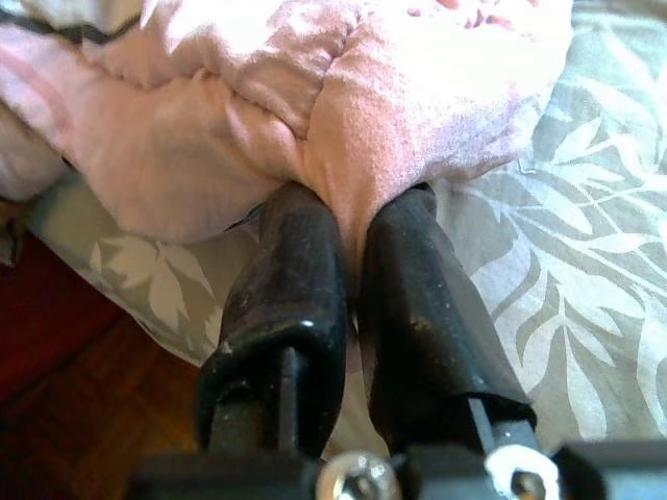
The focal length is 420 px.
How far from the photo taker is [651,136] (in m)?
0.231

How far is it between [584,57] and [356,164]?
0.260 meters

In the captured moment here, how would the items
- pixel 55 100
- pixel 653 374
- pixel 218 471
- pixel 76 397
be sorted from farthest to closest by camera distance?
pixel 76 397
pixel 55 100
pixel 653 374
pixel 218 471

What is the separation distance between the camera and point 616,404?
18.4cm

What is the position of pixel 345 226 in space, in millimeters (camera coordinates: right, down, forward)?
(3, -3, 69)

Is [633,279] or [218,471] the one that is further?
[633,279]

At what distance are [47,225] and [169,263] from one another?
0.110m

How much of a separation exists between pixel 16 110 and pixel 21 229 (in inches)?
3.60

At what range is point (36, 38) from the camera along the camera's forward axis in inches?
9.40

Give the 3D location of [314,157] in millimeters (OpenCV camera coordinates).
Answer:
(-3, -17, 78)

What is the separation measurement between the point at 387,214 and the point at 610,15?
300 mm

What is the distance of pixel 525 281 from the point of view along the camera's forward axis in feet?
0.671

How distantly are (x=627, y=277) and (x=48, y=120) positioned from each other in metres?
0.320

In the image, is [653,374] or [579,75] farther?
[579,75]

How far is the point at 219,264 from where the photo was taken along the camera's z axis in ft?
0.721

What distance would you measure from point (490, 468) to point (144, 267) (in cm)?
24.0

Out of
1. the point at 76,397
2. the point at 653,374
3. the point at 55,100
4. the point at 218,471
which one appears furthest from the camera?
the point at 76,397

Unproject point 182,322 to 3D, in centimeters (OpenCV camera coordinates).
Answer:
(-8.8, 4.6, 25.2)

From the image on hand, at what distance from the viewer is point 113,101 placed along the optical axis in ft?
0.765

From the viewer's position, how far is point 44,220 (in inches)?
11.10

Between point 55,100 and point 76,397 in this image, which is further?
point 76,397

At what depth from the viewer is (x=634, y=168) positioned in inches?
8.84

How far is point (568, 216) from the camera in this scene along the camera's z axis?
0.709ft
